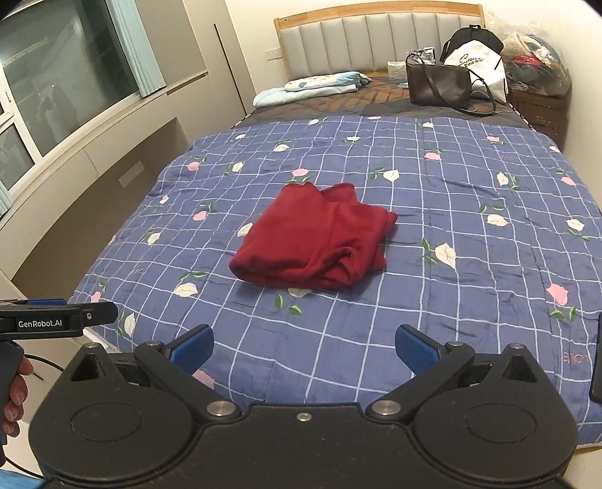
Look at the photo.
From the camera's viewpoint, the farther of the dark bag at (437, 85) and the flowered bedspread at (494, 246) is the dark bag.
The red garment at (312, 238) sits 50.8 centimeters from the camera.
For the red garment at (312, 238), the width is 24.7 centimeters.
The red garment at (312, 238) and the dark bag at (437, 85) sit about 104.2 centimeters from each other.
